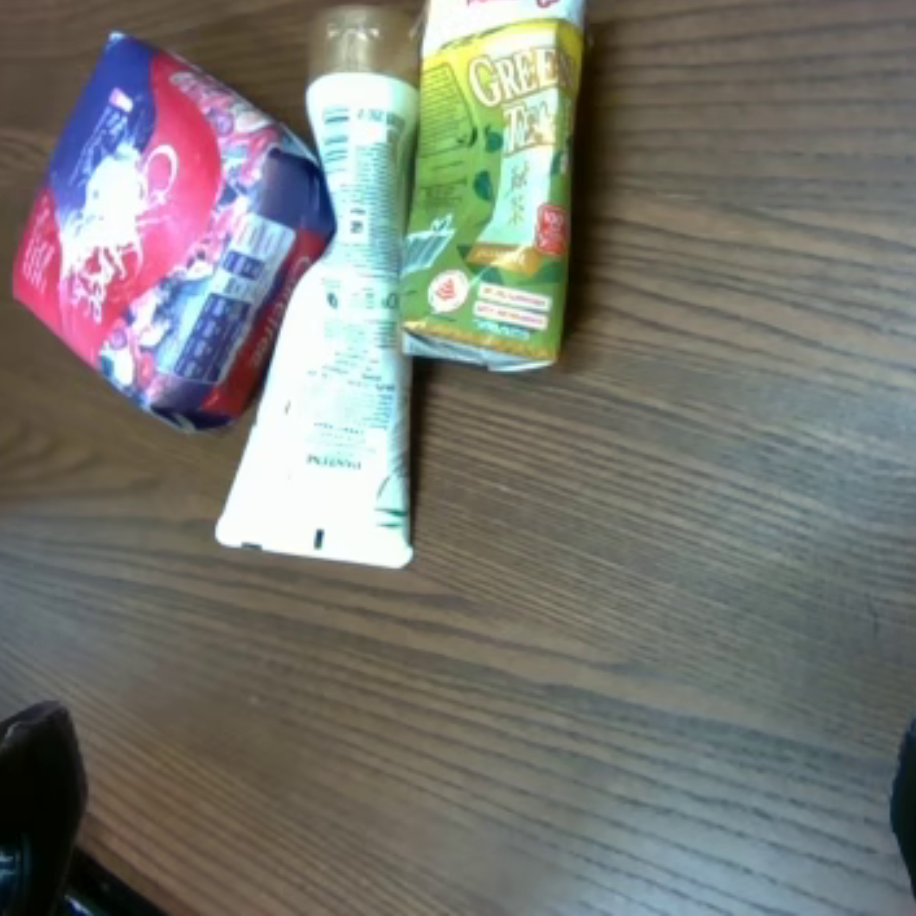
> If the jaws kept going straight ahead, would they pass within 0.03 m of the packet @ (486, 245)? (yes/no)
Yes.
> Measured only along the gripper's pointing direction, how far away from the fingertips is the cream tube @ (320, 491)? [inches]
About 8.6 in.
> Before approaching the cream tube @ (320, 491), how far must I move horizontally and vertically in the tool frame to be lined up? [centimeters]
6.5 cm to the left / 8.2 cm down.
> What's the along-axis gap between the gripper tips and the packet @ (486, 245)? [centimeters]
About 20.9 cm.
